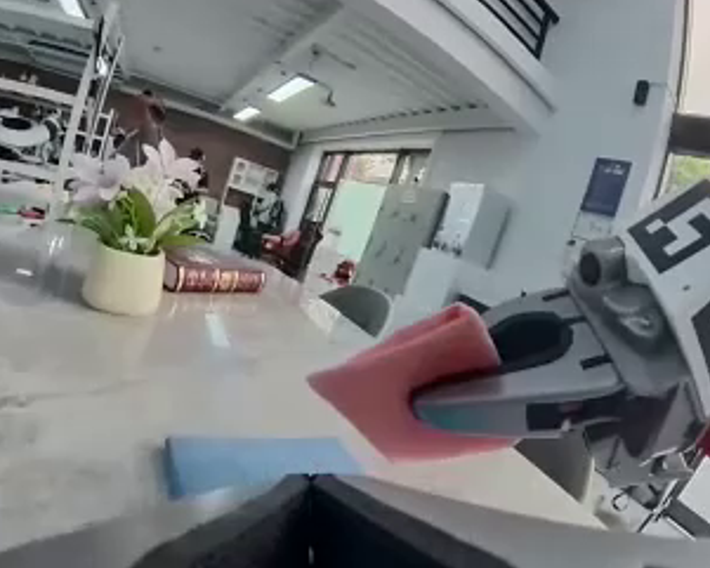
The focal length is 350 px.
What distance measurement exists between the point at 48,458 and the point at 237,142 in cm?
557.6

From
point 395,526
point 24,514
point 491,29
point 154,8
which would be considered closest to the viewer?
point 395,526

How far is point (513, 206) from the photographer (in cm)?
315.1

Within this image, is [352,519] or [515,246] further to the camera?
[515,246]

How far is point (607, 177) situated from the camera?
2509 mm

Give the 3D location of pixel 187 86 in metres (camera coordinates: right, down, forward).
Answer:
(-2.527, -3.162, 4.809)

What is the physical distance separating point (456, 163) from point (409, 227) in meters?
0.935

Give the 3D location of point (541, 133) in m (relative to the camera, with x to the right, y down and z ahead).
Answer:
(1.718, -1.373, 3.021)

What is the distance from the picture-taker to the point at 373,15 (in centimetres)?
211.0

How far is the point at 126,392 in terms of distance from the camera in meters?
0.252

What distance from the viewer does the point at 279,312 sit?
64.9 centimetres

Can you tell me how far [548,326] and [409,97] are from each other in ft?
14.111

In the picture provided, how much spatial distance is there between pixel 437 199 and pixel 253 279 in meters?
2.974

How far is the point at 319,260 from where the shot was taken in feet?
16.763

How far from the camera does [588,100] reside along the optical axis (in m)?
2.699

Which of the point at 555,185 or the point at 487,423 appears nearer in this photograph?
the point at 487,423

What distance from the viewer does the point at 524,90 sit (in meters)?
2.792

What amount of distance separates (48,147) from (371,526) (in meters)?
2.591

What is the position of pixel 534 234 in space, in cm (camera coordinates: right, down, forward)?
(153.4, -42.7, 294.1)

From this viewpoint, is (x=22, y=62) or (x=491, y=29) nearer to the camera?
(x=491, y=29)

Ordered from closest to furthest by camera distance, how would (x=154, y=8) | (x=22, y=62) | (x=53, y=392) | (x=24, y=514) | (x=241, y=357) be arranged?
(x=24, y=514) < (x=53, y=392) < (x=241, y=357) < (x=154, y=8) < (x=22, y=62)

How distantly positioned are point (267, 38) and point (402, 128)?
193.8 centimetres

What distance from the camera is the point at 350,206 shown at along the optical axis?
493.0cm
